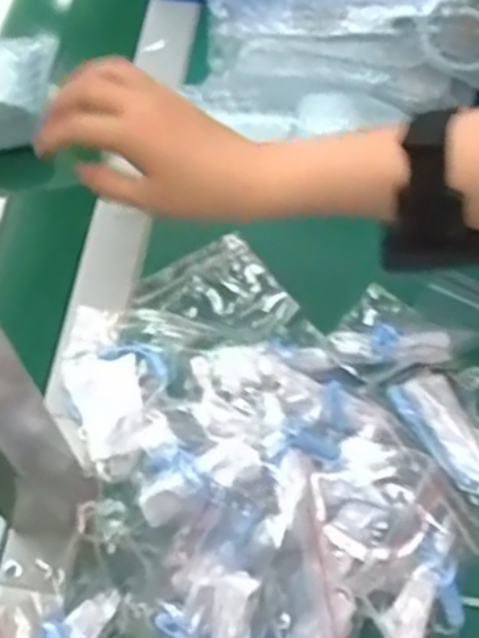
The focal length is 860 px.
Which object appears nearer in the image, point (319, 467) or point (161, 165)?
point (161, 165)

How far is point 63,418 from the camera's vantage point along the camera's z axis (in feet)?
1.795

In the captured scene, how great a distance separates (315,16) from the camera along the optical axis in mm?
550

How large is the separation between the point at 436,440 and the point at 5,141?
36.3 cm

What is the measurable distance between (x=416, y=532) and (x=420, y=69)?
11.59 inches

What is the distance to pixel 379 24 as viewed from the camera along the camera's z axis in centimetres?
54.4

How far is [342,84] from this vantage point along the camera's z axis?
57.5 cm

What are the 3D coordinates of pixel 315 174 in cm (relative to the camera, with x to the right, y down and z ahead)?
(3.8, -7.3, 42.7)

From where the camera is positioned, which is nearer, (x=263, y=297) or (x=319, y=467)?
(x=319, y=467)

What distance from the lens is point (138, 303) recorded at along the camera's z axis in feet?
1.886

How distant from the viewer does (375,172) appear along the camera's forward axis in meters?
0.418

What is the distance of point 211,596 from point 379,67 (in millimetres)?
344

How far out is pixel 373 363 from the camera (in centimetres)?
54.6

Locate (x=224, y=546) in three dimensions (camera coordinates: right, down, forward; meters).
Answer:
(-0.009, 0.126, 0.498)

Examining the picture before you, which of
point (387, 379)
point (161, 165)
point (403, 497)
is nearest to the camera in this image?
point (161, 165)

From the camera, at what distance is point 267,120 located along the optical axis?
56.2 centimetres

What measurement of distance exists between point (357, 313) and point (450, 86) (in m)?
0.167

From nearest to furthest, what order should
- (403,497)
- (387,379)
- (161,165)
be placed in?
1. (161,165)
2. (403,497)
3. (387,379)

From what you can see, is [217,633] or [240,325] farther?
[240,325]

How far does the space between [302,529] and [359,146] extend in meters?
0.203

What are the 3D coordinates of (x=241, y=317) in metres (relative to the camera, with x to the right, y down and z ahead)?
(0.001, -0.002, 0.576)

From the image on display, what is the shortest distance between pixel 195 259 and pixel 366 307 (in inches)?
4.80

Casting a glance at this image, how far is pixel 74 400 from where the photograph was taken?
53.6 centimetres
